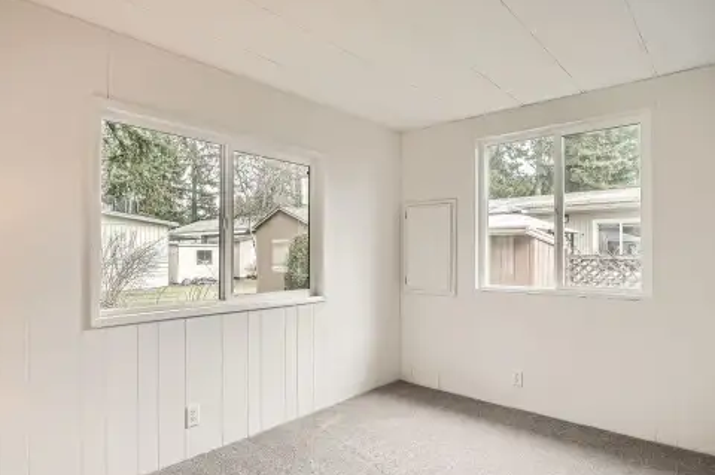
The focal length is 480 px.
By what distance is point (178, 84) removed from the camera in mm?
2840

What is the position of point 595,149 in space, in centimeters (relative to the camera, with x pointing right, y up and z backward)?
(172, 63, -349)

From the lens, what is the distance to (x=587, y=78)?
3.18 meters

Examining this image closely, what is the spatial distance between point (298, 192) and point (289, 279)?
68 centimetres

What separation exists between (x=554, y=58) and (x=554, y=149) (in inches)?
37.8

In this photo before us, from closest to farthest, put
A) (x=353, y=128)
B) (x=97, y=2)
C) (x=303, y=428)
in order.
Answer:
(x=97, y=2) → (x=303, y=428) → (x=353, y=128)

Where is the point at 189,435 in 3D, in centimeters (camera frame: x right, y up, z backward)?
(-101, -119, -280)

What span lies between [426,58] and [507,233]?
168cm

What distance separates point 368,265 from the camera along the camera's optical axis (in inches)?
165

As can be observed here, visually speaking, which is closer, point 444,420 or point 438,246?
point 444,420

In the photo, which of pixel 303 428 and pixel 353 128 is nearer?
pixel 303 428

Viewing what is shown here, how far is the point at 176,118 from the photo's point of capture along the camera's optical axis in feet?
9.29

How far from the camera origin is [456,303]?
161 inches

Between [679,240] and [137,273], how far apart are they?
3.31 meters

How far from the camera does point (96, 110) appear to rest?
97.7 inches

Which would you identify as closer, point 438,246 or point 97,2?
point 97,2

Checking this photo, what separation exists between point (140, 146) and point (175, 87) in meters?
0.40

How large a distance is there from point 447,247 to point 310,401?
1.72 metres

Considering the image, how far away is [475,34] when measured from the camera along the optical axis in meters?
2.57

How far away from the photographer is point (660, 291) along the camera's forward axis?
10.1 ft

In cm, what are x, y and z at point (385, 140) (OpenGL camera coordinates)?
(25, 87, -438)

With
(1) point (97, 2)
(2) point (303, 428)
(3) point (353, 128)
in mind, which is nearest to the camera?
(1) point (97, 2)

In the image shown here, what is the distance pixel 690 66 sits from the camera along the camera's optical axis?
296 cm
